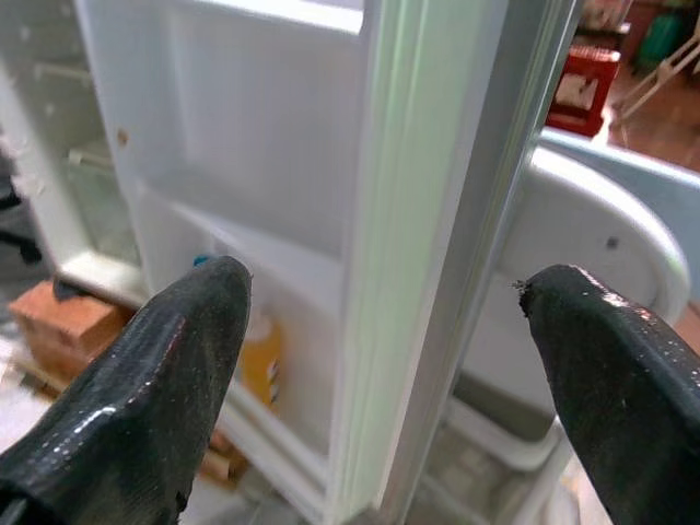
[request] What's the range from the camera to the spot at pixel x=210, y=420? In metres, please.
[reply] The spot at pixel x=210, y=420 sits about 0.081 m away.
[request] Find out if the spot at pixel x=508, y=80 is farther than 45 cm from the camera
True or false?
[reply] false
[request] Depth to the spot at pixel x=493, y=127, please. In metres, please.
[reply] Somewhere near 0.261 m.
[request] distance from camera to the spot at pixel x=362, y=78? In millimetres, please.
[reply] Somewhere near 214 mm.
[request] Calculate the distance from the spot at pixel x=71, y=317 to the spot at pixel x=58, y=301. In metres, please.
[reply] Roughly 0.065 m.
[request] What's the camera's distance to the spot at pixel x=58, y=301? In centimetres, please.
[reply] It's about 90.9 cm away.
